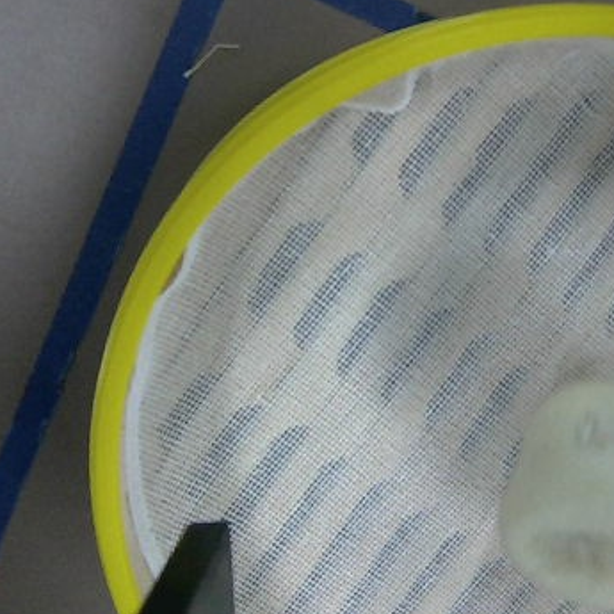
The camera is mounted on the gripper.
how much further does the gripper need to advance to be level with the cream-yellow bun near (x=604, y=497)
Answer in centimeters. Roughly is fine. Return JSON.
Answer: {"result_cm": 8}
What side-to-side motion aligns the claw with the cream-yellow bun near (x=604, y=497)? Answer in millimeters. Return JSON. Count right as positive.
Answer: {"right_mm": 43}
